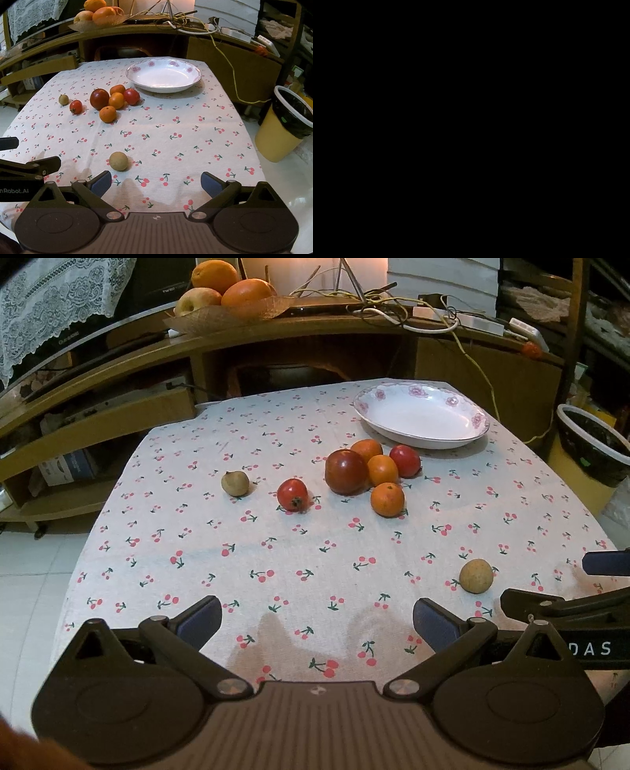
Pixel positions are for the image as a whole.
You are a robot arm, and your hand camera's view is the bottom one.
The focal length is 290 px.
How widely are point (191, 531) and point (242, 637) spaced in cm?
12.0

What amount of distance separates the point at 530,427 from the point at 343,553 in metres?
0.685

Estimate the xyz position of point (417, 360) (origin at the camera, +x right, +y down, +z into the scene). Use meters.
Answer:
(0.196, -0.330, 0.475)

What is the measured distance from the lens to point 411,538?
239 mm

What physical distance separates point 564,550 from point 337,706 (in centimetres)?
28.6

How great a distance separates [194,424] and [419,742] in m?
0.480

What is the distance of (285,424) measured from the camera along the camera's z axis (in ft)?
1.273

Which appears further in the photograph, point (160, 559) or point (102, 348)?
point (102, 348)

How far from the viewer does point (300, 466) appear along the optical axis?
0.320 metres

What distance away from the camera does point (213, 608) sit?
12.8 centimetres

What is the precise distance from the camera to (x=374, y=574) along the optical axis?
0.714 ft

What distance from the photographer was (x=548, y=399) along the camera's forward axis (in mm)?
522

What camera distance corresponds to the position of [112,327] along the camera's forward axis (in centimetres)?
44.3

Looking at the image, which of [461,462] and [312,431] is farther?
[312,431]

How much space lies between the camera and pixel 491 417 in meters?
0.393

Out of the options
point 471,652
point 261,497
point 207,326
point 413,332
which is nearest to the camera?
point 471,652

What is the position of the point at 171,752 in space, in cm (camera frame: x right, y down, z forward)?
(-2.6, 3.9, 3.6)
